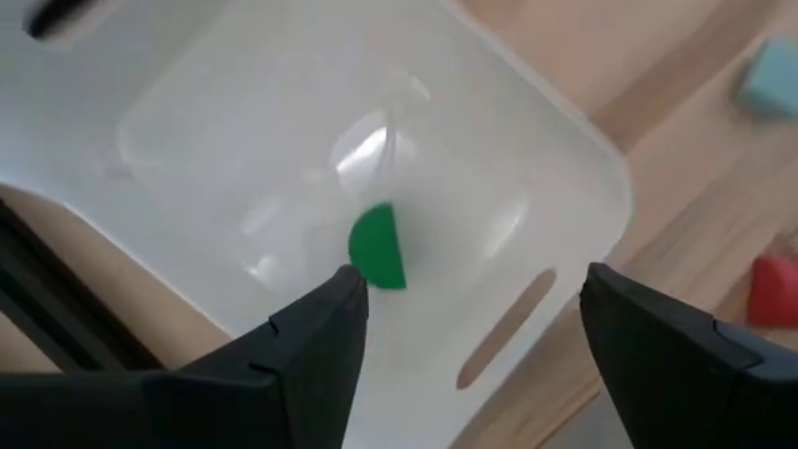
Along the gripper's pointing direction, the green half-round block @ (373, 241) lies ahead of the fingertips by 103 mm.
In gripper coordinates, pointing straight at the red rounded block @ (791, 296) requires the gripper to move down.
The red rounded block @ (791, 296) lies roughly 210 mm from the fingertips.
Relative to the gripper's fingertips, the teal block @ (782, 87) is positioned 171 mm to the right, 40 mm up and 137 mm forward.
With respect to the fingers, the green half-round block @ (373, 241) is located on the left.
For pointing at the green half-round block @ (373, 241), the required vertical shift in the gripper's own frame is down.
